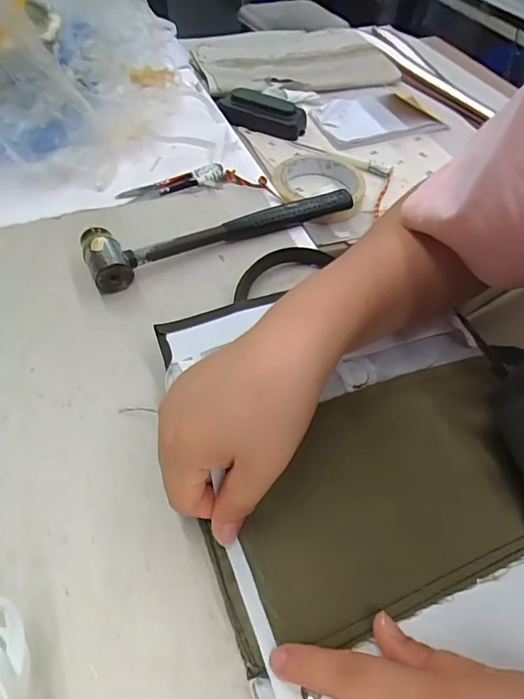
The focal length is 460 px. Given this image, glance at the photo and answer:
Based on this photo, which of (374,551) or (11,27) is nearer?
(374,551)

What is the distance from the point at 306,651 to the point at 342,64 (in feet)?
2.340

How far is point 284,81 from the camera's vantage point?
2.020 feet

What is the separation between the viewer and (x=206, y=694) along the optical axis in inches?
8.52

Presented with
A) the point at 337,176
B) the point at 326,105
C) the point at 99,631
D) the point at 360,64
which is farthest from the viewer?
the point at 360,64

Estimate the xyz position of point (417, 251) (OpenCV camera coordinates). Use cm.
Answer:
(9.3, -5.9, 27.9)

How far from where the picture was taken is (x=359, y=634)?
227 millimetres

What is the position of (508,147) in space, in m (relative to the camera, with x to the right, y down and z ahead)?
(0.117, -0.096, 0.221)

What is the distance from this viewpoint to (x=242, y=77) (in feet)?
2.080

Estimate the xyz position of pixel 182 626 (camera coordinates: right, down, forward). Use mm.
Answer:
(-40, 138, 232)

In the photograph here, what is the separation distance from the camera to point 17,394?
1.018 feet

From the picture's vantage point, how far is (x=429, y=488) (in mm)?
271

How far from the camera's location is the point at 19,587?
242mm

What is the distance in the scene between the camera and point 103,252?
0.360 m

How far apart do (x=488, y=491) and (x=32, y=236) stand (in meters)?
0.404

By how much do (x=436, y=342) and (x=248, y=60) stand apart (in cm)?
54.2

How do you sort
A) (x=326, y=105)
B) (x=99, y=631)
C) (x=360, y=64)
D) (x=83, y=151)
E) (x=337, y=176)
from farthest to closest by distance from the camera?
(x=360, y=64)
(x=326, y=105)
(x=337, y=176)
(x=83, y=151)
(x=99, y=631)

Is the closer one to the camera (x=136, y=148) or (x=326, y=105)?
(x=136, y=148)

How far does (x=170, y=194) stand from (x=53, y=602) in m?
0.347

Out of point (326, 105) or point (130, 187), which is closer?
point (130, 187)

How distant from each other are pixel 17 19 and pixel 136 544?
0.418m

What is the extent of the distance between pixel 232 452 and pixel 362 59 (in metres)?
0.679

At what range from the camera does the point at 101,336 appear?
0.343 meters
